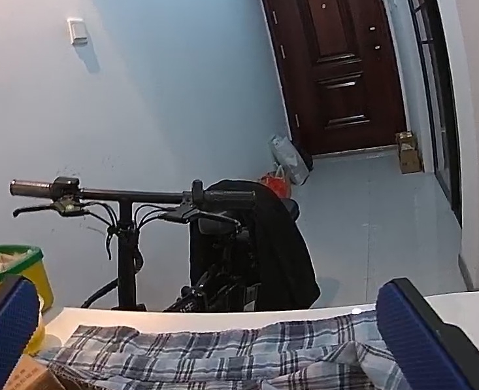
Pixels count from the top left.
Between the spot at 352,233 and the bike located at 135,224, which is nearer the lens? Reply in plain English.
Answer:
The bike located at 135,224.
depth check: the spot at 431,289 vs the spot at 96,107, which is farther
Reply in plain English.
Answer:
Probably the spot at 431,289.
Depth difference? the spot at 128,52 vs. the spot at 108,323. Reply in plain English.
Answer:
Roughly 1.07 metres farther from the camera.
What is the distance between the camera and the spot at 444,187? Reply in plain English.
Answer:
Approximately 2.48 metres.
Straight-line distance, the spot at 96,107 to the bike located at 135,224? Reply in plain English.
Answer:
Somewhere around 0.75 metres.
